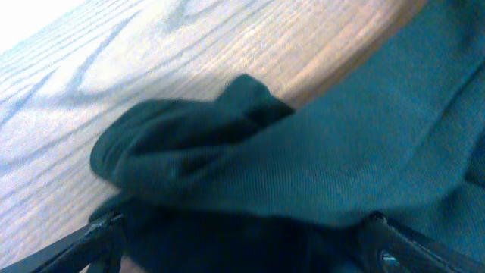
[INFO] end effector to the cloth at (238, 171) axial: 0.023 m
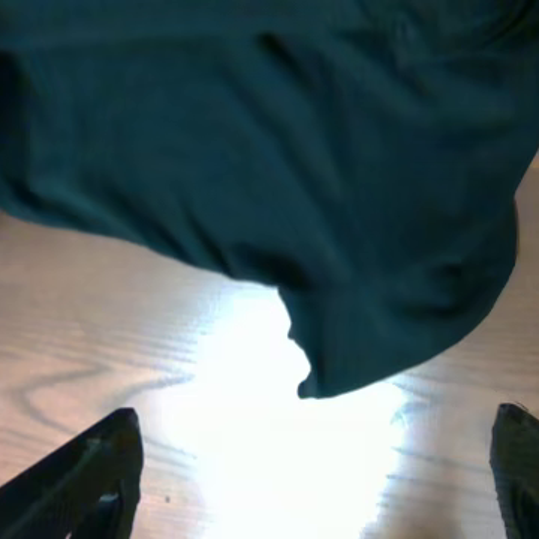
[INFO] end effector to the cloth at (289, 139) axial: 0.295 m
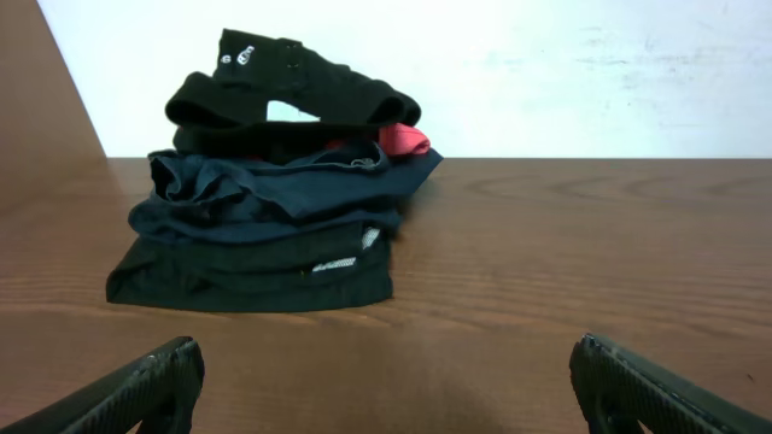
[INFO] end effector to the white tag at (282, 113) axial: 0.284 m
